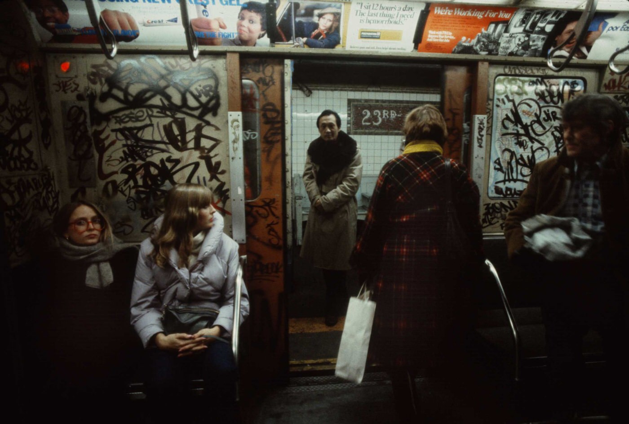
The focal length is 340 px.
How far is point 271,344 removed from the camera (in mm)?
3061

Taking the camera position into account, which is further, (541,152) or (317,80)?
(317,80)

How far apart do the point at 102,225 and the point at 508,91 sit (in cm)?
348

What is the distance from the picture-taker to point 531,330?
3.71 meters

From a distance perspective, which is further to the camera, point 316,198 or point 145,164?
point 316,198

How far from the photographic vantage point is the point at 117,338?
229cm

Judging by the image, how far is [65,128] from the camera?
8.71 feet

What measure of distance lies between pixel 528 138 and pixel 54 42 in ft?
13.0

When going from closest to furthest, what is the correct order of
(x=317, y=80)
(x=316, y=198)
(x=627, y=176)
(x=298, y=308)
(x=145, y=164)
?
(x=627, y=176)
(x=145, y=164)
(x=316, y=198)
(x=298, y=308)
(x=317, y=80)

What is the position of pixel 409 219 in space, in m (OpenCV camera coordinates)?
(0.58, 0.04, 2.10)

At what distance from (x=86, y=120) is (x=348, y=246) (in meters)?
2.62

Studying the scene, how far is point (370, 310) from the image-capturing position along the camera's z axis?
2.10 metres

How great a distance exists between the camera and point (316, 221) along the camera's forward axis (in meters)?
3.83

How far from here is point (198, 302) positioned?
93.4 inches

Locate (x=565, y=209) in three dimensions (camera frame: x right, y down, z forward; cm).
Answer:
(146, -1, 200)

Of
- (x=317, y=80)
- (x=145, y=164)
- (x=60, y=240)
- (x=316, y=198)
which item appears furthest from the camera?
(x=317, y=80)

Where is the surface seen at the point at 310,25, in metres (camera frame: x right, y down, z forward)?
(-0.03, -1.43, 2.65)

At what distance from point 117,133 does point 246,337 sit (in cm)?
196

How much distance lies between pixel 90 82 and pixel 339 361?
271 cm

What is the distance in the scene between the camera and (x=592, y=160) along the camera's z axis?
193 centimetres

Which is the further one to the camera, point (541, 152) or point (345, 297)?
point (345, 297)

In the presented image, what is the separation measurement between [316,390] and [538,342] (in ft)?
7.42

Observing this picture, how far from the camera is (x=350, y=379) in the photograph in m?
2.06
